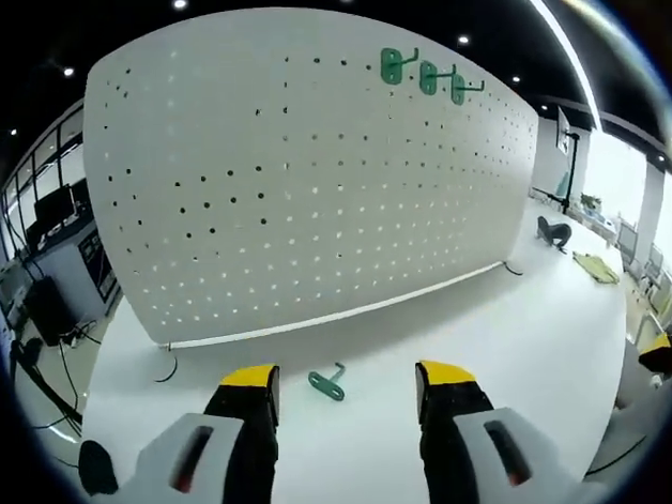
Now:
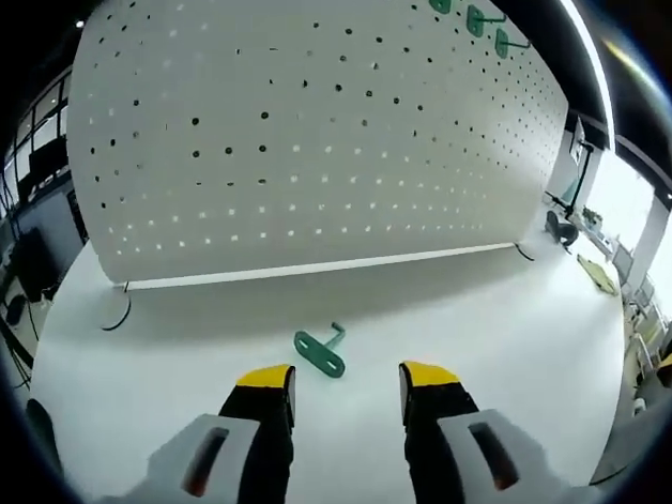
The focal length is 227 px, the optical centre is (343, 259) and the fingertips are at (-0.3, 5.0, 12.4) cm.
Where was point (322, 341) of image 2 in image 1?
[328, 376]
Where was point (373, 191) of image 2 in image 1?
[358, 239]
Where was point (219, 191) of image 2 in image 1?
[234, 256]
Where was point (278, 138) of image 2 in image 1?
[275, 212]
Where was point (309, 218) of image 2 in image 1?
[309, 269]
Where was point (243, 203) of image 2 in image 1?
[255, 264]
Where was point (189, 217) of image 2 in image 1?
[213, 278]
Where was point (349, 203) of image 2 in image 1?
[338, 252]
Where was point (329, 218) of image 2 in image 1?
[325, 267]
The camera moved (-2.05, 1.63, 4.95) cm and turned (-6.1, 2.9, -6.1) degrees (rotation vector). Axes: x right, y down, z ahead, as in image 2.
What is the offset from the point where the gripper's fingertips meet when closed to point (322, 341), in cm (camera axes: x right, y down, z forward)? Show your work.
In image 1: (328, 376)
Lens distortion: too large to triangulate
Estimated depth ≈ 17.4 cm
Right of the camera ≈ -1.7 cm
Down from the camera ≈ 6.6 cm
Offset = (right, down, depth) - fingertips = (-1.7, 6.6, 17.4) - (-0.3, 5.0, 12.4) = (-1.4, 1.6, 5.0) cm
Between the fingers? no
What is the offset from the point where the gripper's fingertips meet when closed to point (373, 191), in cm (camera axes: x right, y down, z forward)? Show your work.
In image 1: (358, 239)
Lens distortion: too large to triangulate
Estimated depth ≈ 20.3 cm
Right of the camera ≈ 2.8 cm
Down from the camera ≈ -6.4 cm
Offset = (right, down, depth) - fingertips = (2.8, -6.4, 20.3) - (-0.3, 5.0, 12.4) = (3.1, -11.4, 7.9) cm
Between the fingers? no
